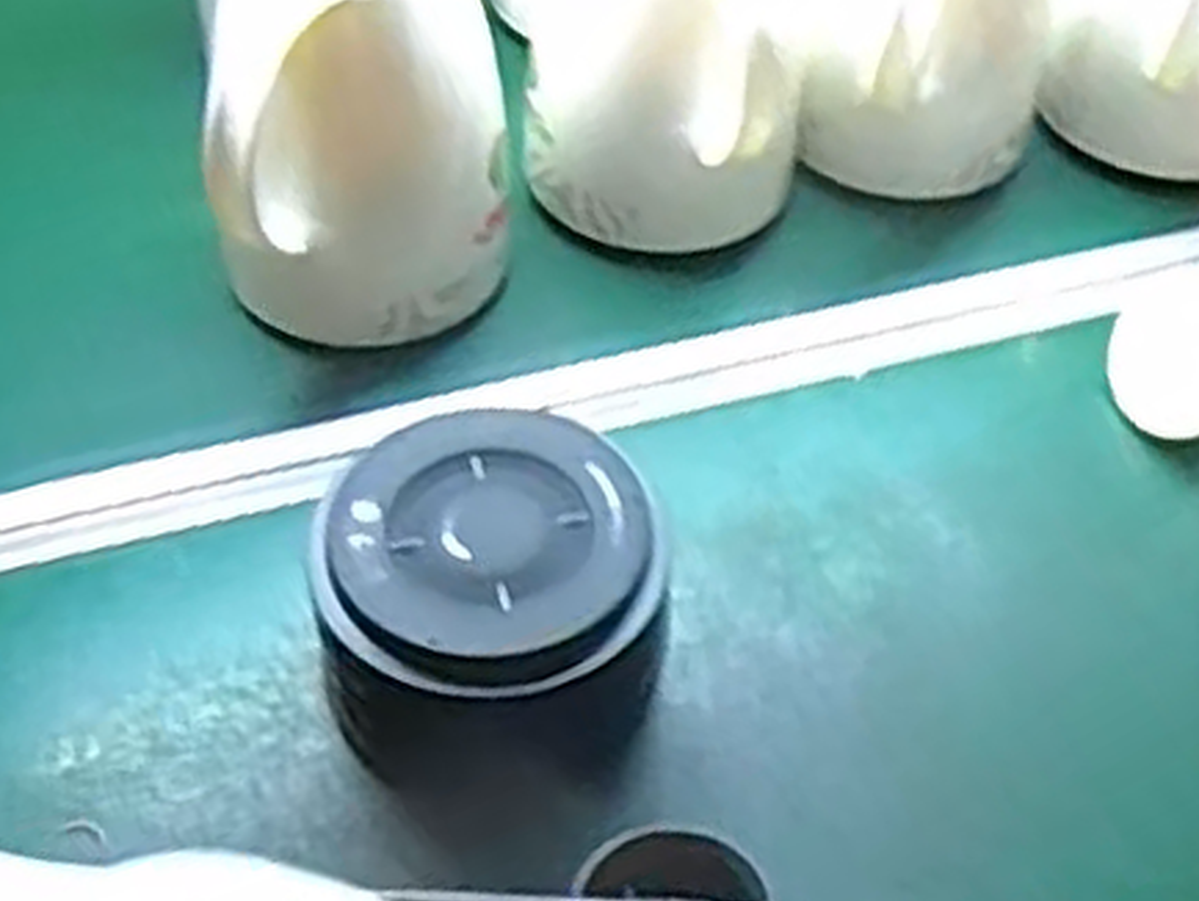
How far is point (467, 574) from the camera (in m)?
0.626
